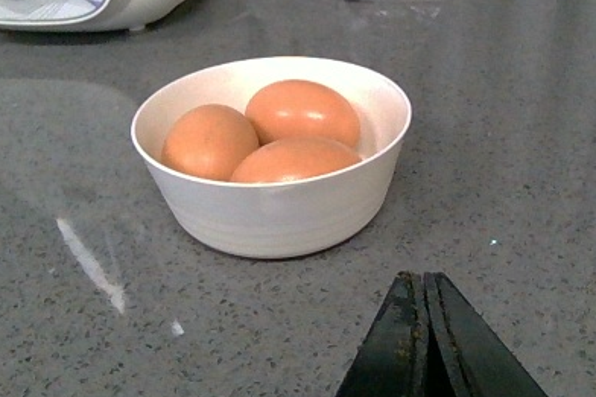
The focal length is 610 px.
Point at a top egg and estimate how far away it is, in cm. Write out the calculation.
Position in the image: (289, 108)
Endpoints: (245, 109), (357, 115)
Size in the image = sqrt((357 - 245)^2 + (115 - 109)^2) = 112 px
True size: about 5.4 cm
Distance = focal length * true size / size in the image = 610 * 5.4 / 112 = 29.4 cm
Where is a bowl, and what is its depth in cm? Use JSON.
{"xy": [306, 215], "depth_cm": 22.5}
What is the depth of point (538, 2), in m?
0.554
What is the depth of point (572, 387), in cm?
19.4
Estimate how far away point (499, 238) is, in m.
0.259
